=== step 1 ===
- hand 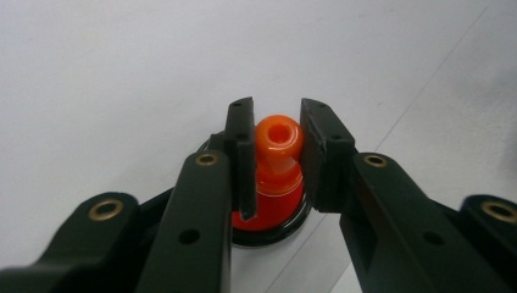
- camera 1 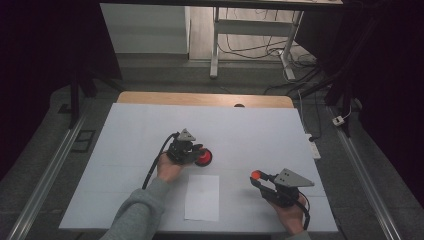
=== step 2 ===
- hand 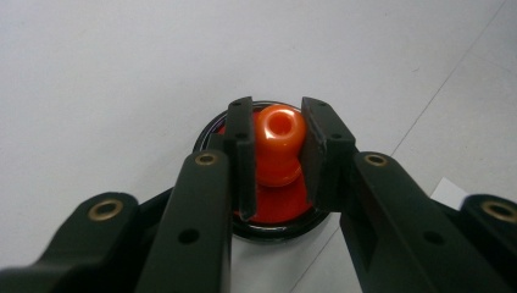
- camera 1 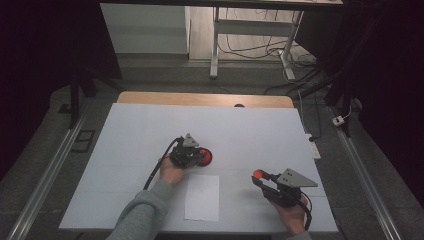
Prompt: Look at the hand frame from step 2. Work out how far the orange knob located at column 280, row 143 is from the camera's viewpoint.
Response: about 0.092 m

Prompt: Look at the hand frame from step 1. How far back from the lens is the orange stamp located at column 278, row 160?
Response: about 0.098 m

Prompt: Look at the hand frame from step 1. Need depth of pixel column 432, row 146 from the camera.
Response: about 0.182 m

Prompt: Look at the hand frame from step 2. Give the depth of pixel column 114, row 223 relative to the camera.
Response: about 0.053 m

